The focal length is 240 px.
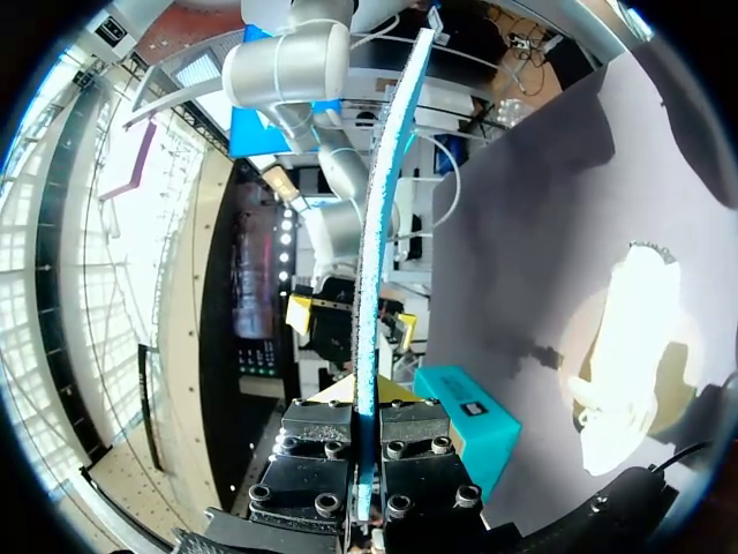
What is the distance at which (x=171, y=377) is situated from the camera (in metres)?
3.593

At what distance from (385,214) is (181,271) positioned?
221.75 inches

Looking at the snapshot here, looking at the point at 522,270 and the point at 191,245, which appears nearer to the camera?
the point at 522,270

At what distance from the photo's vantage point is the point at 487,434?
367mm

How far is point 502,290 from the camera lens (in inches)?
20.14

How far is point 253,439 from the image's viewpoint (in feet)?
16.059

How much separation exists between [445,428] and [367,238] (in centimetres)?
7.2

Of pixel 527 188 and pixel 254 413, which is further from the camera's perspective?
pixel 254 413

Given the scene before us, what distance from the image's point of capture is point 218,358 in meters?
4.816

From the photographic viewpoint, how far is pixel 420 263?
335.9cm

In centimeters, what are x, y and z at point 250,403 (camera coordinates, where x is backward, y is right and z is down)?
(-512.3, -292.8, 303.9)

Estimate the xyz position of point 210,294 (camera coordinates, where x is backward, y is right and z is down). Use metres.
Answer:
(-4.777, -3.587, 0.277)

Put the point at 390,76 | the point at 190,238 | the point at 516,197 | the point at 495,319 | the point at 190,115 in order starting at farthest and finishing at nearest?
the point at 190,238
the point at 190,115
the point at 390,76
the point at 495,319
the point at 516,197

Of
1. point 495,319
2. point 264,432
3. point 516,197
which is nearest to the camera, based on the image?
point 516,197

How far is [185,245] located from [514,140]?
5.666m

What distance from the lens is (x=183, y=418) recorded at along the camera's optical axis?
359.4cm

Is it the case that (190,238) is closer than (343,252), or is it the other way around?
(343,252)

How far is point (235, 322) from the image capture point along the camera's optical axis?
540.7 centimetres

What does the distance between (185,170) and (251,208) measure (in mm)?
2077

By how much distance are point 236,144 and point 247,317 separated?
5.191 meters

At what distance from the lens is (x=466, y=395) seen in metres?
0.528

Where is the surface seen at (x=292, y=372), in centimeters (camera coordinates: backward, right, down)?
(-557.6, -184.7, 221.3)

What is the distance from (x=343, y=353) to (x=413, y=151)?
4062mm
